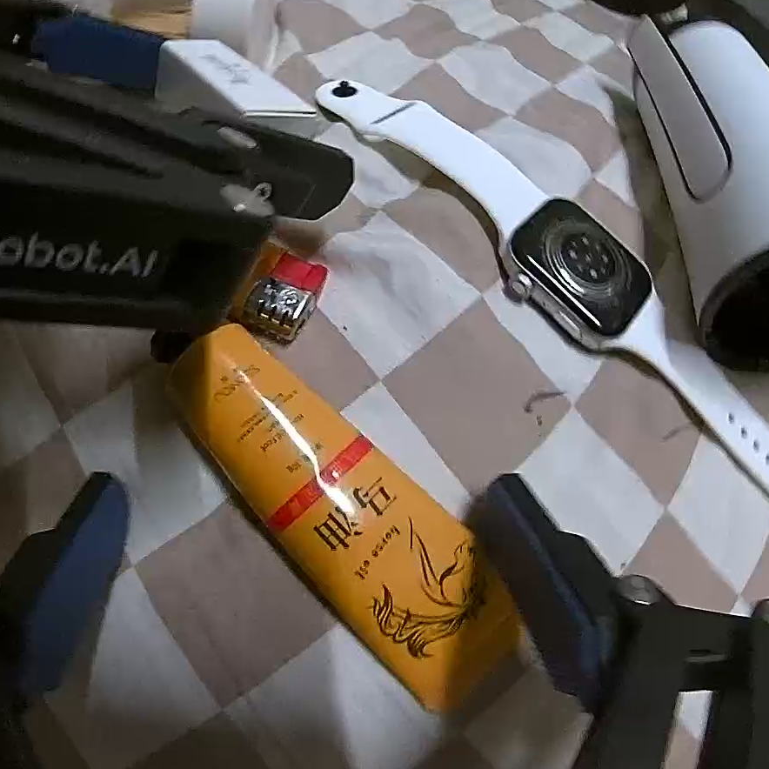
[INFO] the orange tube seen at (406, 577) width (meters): 0.030
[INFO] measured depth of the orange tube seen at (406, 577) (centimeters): 10.5
